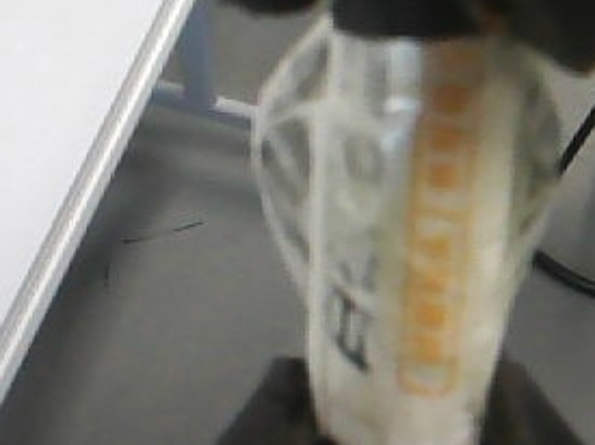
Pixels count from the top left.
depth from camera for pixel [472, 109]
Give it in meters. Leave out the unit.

0.079

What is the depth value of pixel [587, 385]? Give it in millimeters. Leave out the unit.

1195

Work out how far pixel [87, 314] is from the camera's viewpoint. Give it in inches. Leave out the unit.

48.2

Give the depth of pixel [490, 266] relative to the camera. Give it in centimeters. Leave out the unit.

8.8

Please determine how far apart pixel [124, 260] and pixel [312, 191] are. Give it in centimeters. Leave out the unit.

118.2

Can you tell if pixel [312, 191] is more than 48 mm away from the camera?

Yes

